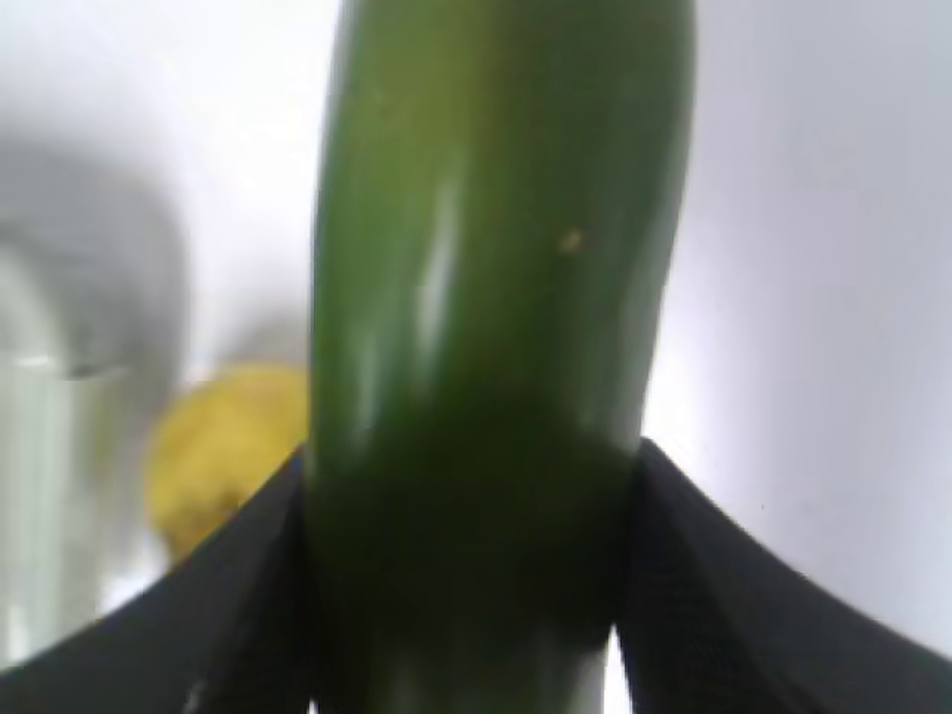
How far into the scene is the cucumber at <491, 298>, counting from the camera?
0.076 metres.
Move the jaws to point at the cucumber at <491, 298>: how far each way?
Right: 0.002 metres; up: 0.045 metres.
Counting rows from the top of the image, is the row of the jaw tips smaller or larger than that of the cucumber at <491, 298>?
Larger.
